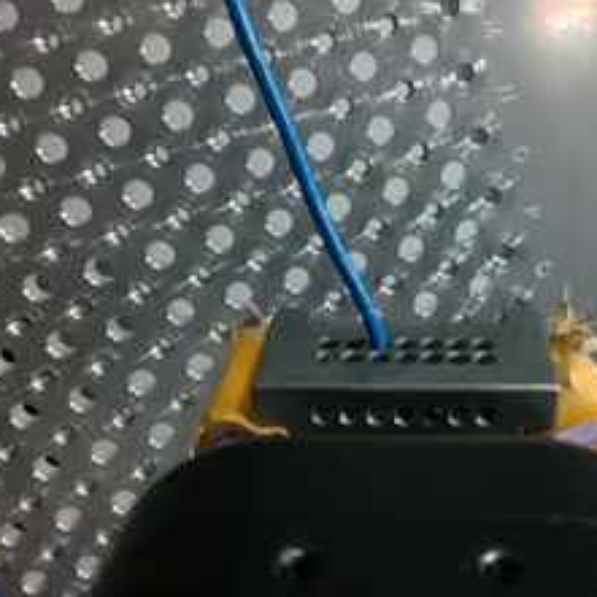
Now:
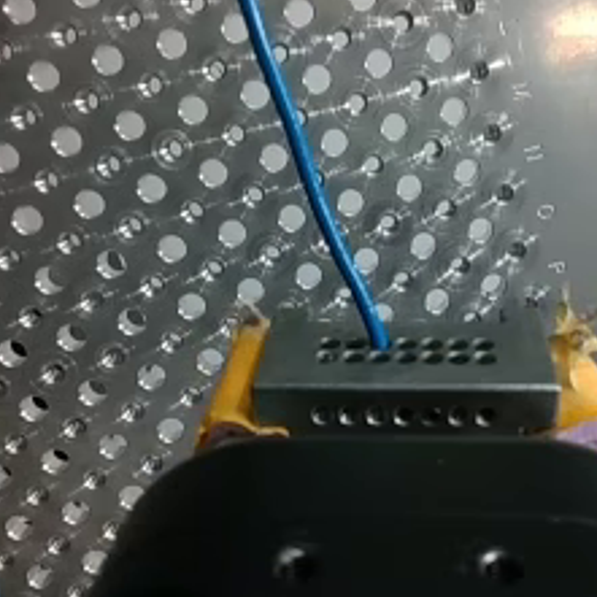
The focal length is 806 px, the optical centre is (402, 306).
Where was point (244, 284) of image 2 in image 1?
[233, 290]
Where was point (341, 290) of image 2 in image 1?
[330, 293]
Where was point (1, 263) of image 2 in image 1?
out of view
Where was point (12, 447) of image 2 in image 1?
[3, 454]
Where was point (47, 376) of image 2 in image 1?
[36, 383]
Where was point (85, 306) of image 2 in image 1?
[73, 313]
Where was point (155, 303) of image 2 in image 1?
[144, 310]
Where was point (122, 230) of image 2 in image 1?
[110, 237]
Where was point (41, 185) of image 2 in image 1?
[28, 192]
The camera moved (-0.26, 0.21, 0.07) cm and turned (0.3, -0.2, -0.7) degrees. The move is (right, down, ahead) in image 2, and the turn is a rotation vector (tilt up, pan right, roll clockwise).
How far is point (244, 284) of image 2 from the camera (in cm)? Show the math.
Same point in image 1: (233, 290)
Lens distortion: small
Without the rotation = (233, 290) rotated by (-0.3, 0.2, 0.7) degrees = (236, 292)
Parallax in x = 236 − 244 = -8 px, too small to triangulate
Estimated depth ≈ 26.5 cm
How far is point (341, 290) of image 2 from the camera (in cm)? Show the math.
Same point in image 1: (330, 293)
Lens distortion: small
Without the rotation = (330, 293) rotated by (-0.3, 0.2, 0.7) degrees = (333, 296)
Parallax in x = 333 − 341 = -8 px, too small to triangulate
Estimated depth ≈ 26.9 cm
